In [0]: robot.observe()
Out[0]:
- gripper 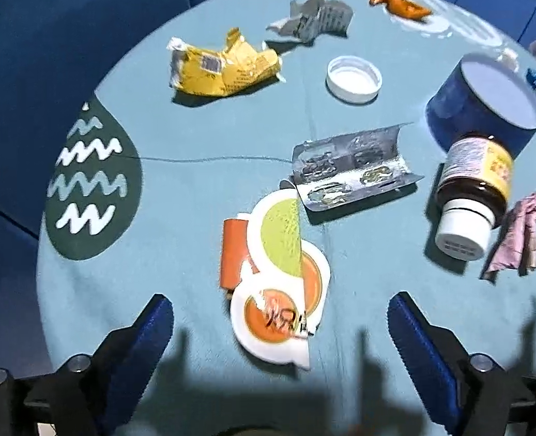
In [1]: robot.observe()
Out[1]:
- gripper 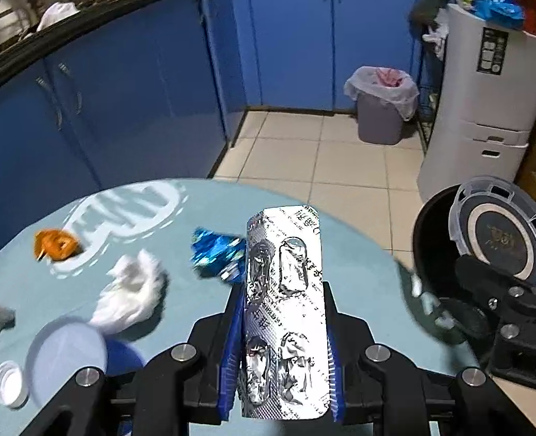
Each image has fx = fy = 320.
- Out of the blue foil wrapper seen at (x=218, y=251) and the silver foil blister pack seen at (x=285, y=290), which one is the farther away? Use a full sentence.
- Between the blue foil wrapper seen at (x=218, y=251) and the silver foil blister pack seen at (x=285, y=290), the object deeper in the scene is the blue foil wrapper.
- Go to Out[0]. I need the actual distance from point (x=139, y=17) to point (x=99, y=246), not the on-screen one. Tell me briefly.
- From point (x=139, y=17) to point (x=99, y=246) it is 30.0 cm.
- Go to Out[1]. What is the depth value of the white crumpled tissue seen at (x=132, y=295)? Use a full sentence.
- Relative to the camera, the white crumpled tissue seen at (x=132, y=295) sits at a depth of 21.8 cm.
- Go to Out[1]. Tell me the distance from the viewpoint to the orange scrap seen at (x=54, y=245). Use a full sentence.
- Measured from the camera, the orange scrap seen at (x=54, y=245) is 27.5 cm away.
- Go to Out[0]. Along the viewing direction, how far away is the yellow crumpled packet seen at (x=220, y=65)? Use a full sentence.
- The yellow crumpled packet seen at (x=220, y=65) is at a depth of 20.1 cm.
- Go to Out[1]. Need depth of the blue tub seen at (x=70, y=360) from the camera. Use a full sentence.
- In camera coordinates, the blue tub seen at (x=70, y=360) has a depth of 15.6 cm.
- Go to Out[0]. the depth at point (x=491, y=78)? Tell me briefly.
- Point (x=491, y=78) is at a depth of 16.3 cm.
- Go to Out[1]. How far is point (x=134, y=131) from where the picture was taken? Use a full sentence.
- Seen from the camera, point (x=134, y=131) lies at a depth of 76.2 cm.
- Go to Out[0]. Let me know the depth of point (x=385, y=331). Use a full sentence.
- Relative to the camera, point (x=385, y=331) sits at a depth of 15.0 cm.
